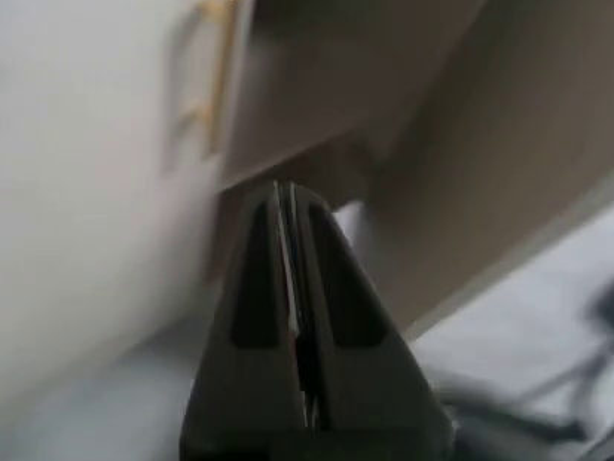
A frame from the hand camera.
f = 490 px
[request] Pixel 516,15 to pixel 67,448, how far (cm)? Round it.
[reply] ~83 cm
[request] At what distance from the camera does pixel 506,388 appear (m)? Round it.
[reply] ~0.94 m
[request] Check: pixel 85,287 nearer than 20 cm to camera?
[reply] Nope
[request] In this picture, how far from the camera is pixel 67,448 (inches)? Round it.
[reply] ~27 in
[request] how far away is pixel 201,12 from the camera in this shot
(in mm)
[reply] ~249 mm
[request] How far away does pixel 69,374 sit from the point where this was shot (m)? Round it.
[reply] ~0.59 m
